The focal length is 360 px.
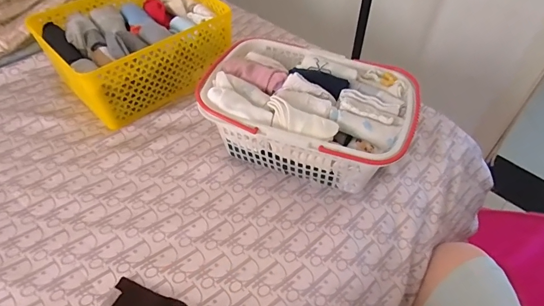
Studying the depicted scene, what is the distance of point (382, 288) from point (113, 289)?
33.5 cm

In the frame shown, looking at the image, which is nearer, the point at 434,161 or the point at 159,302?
the point at 159,302

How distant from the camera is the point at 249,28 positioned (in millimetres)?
783

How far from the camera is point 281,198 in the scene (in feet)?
1.686

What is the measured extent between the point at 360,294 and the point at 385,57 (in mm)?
893

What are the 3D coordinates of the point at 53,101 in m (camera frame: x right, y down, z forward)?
(-0.371, -0.087, 0.641)

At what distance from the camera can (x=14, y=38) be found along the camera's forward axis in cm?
66.7

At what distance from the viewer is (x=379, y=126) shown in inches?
18.69

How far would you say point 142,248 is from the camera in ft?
1.517

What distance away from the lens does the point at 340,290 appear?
43.5 cm

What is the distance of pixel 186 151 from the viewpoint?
56.5cm

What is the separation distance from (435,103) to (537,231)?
478mm

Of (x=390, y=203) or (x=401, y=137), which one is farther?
(x=390, y=203)

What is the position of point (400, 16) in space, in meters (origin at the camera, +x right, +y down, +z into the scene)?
(0.382, -0.402, 1.070)

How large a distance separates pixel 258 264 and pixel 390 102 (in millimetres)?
281

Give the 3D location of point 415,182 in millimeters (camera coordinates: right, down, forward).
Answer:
(219, 45, 536)

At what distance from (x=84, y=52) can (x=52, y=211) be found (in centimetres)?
26.3

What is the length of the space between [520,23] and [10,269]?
1.102 m

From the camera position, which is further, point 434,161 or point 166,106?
point 166,106

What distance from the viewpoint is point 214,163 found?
0.551 metres

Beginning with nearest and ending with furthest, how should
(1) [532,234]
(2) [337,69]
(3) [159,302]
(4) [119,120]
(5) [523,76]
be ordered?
(3) [159,302]
(2) [337,69]
(4) [119,120]
(1) [532,234]
(5) [523,76]

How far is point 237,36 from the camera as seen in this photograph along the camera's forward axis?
2.548ft

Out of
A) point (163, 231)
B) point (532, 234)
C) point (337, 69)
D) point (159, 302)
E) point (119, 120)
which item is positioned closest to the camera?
point (159, 302)
